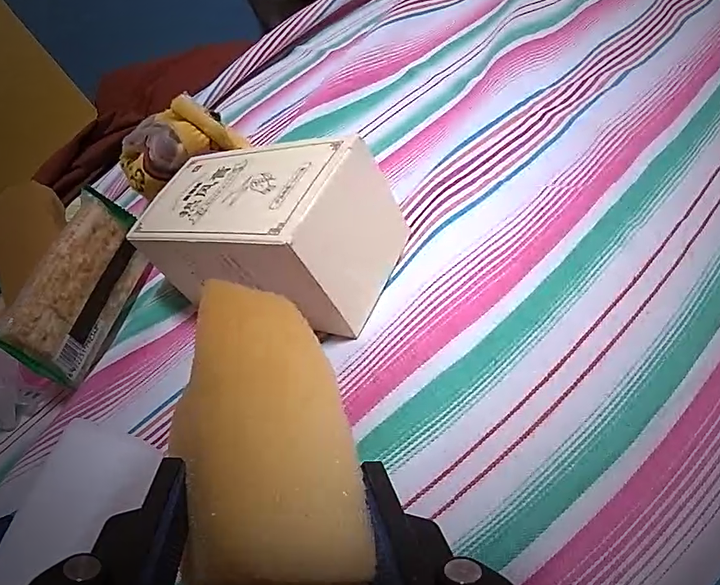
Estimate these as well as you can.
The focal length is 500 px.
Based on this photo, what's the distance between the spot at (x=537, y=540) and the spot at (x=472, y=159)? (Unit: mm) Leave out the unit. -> 158
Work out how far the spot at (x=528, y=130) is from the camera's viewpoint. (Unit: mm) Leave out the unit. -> 214
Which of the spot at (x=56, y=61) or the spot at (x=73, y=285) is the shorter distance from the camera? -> spot at (x=73, y=285)
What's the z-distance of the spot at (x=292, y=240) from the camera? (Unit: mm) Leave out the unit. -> 146
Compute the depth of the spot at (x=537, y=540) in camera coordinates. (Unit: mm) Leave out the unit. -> 108
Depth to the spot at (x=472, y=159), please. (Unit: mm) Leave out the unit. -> 215
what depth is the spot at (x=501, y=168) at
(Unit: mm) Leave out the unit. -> 204
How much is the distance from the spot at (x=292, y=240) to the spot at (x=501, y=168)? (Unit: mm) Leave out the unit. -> 106
